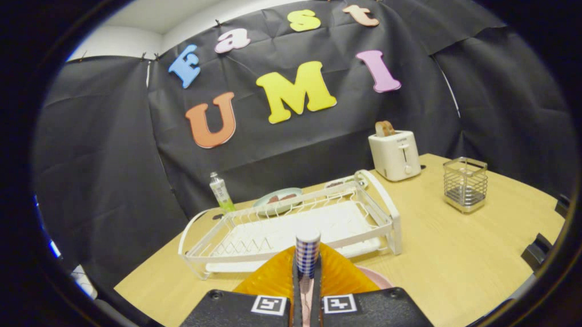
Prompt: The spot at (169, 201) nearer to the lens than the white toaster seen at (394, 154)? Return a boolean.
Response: False

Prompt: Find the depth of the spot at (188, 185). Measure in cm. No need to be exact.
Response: Depth: 94 cm.

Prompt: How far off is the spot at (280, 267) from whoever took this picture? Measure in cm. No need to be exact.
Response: I'd say 10 cm.

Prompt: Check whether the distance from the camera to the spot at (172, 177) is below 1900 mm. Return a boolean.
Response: True

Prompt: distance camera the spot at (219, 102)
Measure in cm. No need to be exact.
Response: The depth is 88 cm.

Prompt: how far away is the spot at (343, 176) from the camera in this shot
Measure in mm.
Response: Depth: 875 mm.

